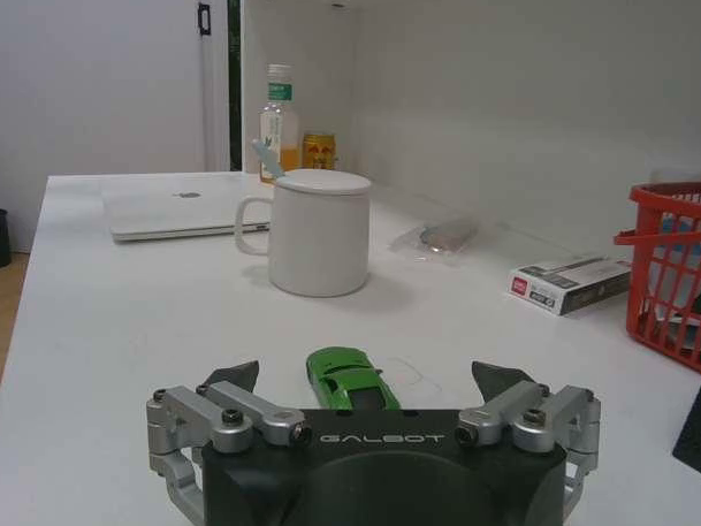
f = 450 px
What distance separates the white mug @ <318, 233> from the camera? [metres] About 0.369 m.
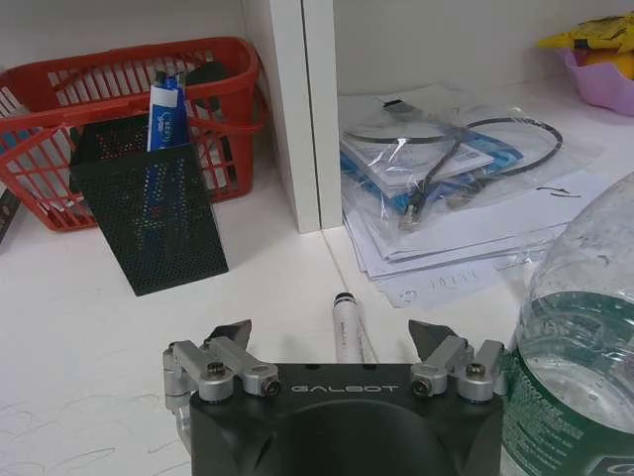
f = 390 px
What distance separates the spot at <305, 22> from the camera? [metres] About 0.235 m.
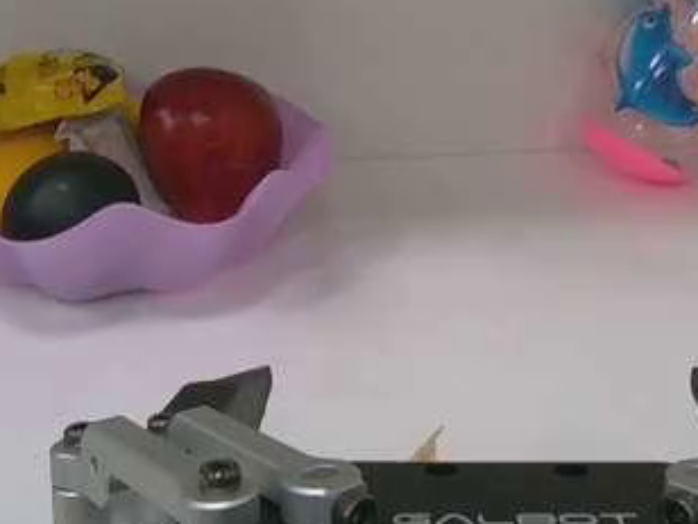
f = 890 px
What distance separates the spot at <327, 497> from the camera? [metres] About 0.125 m.
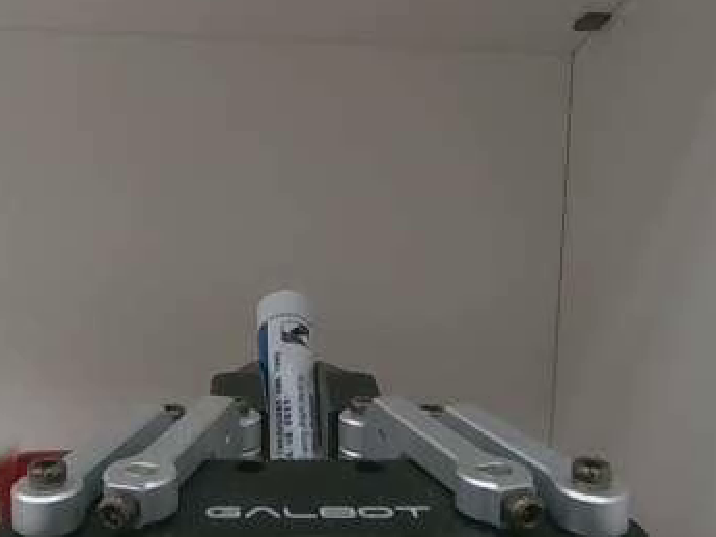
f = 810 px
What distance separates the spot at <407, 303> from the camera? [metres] About 0.387 m.
